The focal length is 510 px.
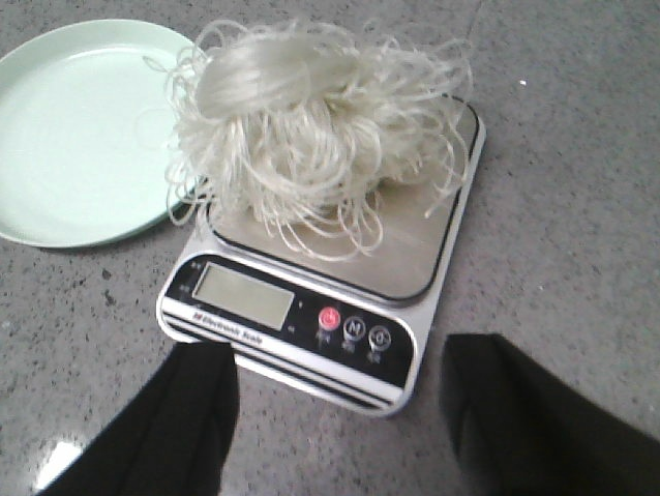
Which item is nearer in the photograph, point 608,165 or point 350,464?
point 350,464

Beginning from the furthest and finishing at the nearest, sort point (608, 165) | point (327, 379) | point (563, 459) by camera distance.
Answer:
point (608, 165), point (327, 379), point (563, 459)

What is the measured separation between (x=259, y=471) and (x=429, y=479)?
0.293 feet

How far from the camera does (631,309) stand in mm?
310

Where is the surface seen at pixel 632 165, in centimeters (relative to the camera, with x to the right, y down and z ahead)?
(20.7, -5.7, 35.2)

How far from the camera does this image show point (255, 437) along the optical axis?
27.9 cm

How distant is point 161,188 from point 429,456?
0.23 meters

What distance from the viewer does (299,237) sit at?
28.9 cm

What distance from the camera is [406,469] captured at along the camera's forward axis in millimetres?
273

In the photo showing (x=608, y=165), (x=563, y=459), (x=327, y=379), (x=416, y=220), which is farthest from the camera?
(x=608, y=165)

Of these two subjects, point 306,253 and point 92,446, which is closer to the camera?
point 92,446

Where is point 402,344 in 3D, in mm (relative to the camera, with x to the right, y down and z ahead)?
(40, 52, 278)

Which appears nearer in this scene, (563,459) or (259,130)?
(563,459)

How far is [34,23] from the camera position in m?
0.41

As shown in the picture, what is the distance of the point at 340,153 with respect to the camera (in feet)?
0.80

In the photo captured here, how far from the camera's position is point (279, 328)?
0.922ft

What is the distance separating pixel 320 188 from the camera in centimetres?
25.0

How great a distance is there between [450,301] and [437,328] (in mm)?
19

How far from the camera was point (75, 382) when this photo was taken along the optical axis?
29.0 centimetres

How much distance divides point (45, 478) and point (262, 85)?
9.11 inches

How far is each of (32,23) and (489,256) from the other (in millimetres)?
397

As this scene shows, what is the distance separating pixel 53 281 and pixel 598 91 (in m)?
0.40

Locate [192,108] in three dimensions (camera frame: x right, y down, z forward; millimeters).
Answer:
(-72, -74, 268)
